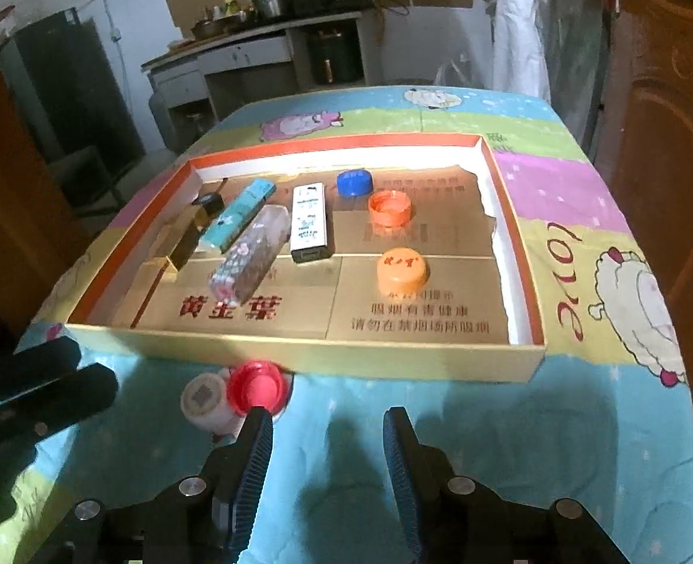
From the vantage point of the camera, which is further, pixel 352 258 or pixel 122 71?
pixel 122 71

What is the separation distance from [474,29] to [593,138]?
1092 mm

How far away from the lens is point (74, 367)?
0.470 feet

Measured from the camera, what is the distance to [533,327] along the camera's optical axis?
161 millimetres

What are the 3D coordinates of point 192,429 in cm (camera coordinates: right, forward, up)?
(-8.3, 17.3, -7.8)

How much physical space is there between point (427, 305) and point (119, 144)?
3.02 m

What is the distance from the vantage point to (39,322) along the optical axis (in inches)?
10.21

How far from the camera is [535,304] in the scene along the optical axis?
16.3 cm

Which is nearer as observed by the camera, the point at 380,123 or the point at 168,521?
the point at 168,521

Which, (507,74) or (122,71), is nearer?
(507,74)

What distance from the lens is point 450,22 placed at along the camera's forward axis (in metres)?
1.53

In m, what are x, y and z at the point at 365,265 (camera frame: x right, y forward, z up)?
(0.012, 0.236, 0.011)

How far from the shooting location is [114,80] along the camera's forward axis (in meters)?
2.09

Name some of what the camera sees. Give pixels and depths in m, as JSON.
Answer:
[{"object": "red cap", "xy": [259, 387], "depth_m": 0.182}]

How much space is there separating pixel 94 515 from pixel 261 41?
5.890 ft

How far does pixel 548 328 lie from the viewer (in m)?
0.19

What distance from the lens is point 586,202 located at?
0.884 feet

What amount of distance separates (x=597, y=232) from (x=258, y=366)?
0.27 m
